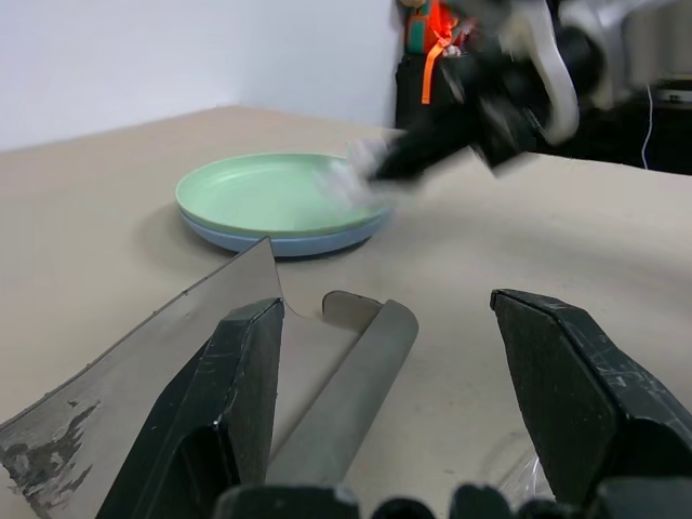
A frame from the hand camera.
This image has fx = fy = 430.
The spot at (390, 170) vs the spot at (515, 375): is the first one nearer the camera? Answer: Nope.
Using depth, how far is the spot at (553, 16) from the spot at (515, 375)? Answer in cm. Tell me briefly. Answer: Estimated: 18.8cm.
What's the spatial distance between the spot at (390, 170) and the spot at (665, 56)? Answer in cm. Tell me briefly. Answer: 14.7cm or so.
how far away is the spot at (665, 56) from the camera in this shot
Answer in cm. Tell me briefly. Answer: Close to 21.0cm.
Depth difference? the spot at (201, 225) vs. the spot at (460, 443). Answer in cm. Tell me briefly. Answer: 14.6cm, approximately.
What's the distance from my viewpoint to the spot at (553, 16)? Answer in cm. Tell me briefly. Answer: About 20.1cm from the camera.
